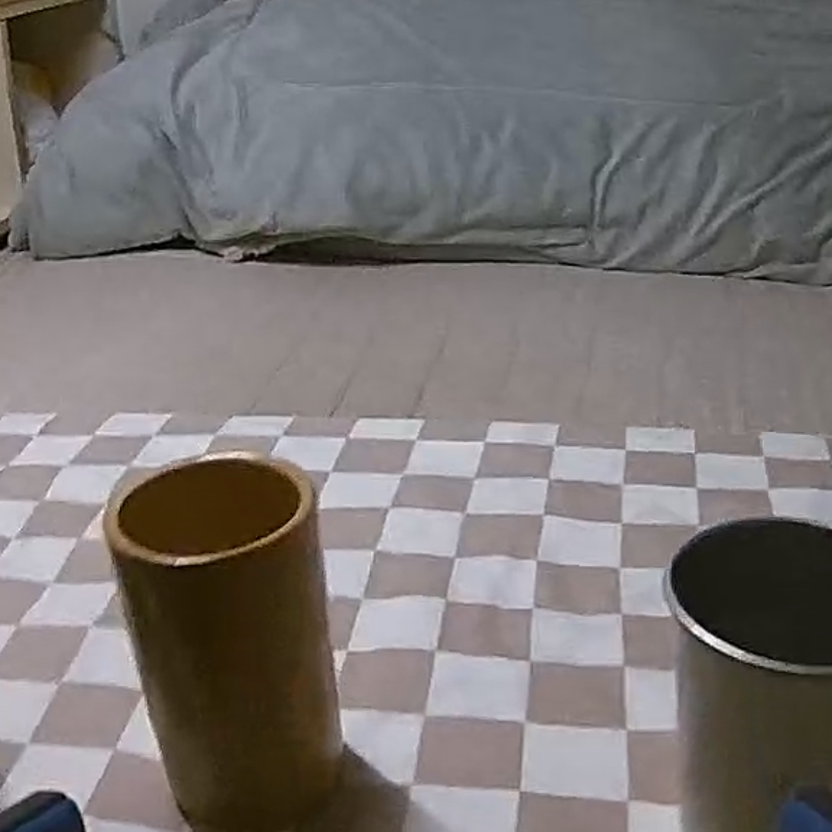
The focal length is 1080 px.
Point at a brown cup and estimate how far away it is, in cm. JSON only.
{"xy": [227, 644], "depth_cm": 33.7}
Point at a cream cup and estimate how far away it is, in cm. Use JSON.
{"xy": [787, 688], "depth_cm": 29.5}
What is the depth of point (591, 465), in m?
0.596
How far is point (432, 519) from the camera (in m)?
0.558
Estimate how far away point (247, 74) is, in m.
1.143
